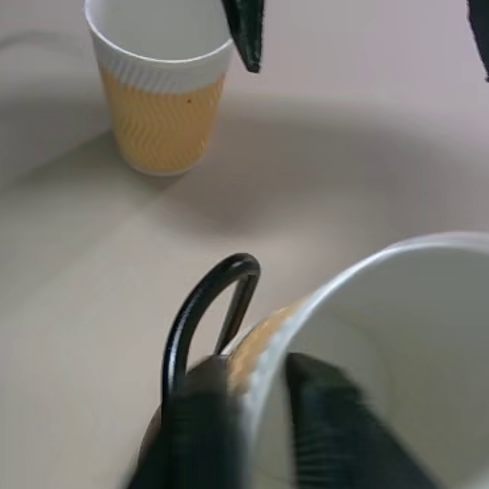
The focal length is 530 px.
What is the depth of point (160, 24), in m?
0.27
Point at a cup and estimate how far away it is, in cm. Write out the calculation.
Position in the image: (180, 33)
Edges: (104, 86), (221, 86)
Size in pixels = 221 − 104 = 117 px
Actual size ≈ 5.7 cm
Depth = focal length × actual size / size in pixels = 530 × 5.7 / 117 = 25.8 cm
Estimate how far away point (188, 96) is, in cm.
24.6
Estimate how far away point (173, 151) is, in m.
0.28
